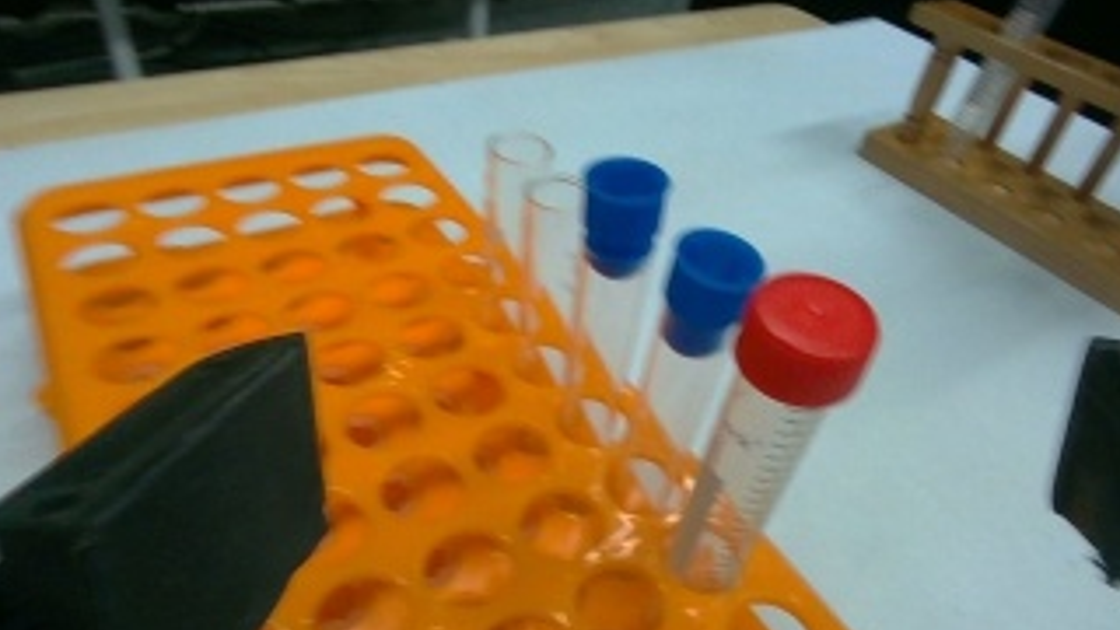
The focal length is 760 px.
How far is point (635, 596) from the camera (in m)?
0.160
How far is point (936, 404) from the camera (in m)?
0.286
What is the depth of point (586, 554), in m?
0.165
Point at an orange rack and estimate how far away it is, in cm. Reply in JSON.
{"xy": [484, 628], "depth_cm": 14.7}
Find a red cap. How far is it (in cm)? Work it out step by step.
Pixel: (810, 327)
Opposite edges: (743, 319), (866, 360)
Size in the image = √((866 − 743)² + (360 − 319)²) = 130 px
Real size ≈ 1.9 cm
Depth = focal length × real size ÷ size in the image = 760 × 1.9 ÷ 130 = 11.1 cm
